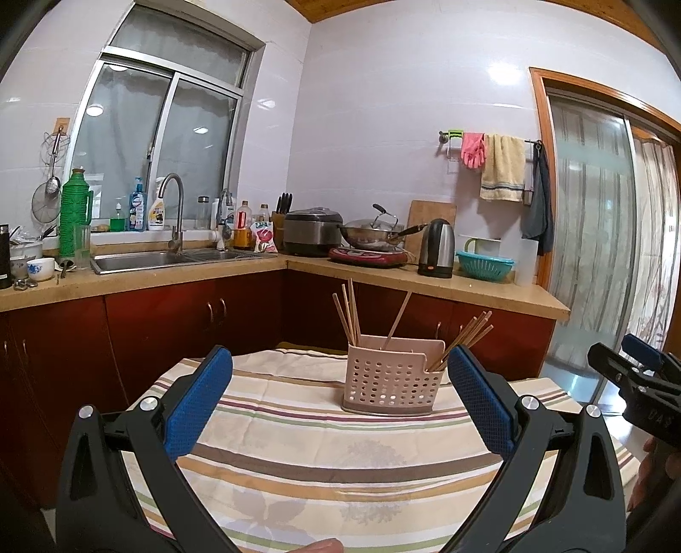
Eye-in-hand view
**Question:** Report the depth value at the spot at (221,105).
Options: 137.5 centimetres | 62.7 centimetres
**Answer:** 137.5 centimetres

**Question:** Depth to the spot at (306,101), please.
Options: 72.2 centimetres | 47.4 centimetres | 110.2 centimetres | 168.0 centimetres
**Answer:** 168.0 centimetres

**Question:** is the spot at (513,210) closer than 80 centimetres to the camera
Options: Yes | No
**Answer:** No

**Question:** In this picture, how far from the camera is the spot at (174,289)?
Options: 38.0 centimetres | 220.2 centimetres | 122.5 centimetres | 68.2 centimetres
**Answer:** 68.2 centimetres

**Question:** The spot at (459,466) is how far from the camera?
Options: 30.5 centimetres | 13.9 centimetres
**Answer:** 30.5 centimetres

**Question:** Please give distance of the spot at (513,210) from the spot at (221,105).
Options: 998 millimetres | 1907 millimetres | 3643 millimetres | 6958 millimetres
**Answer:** 1907 millimetres

